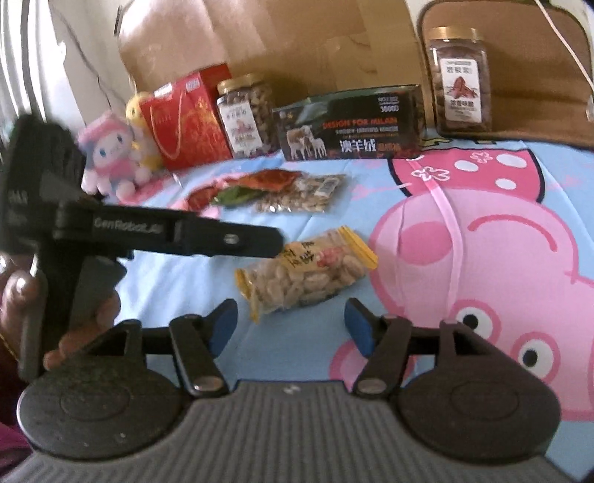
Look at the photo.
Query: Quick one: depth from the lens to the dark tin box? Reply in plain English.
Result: Its depth is about 320 mm.
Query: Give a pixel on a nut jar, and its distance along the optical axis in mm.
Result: (245, 112), 440 mm
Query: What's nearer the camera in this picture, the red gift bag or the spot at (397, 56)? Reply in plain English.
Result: The spot at (397, 56) is closer.
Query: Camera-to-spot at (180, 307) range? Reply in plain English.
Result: Looks like 206 mm.
